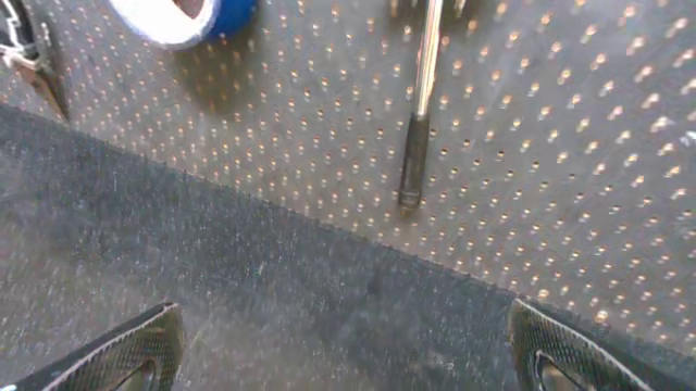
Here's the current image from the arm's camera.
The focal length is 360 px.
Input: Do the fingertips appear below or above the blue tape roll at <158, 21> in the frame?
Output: below
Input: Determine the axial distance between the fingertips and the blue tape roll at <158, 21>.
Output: roughly 20.5 cm
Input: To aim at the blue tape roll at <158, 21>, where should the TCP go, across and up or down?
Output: left 13.7 cm, up 6.6 cm
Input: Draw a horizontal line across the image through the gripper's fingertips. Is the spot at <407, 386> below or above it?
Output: below
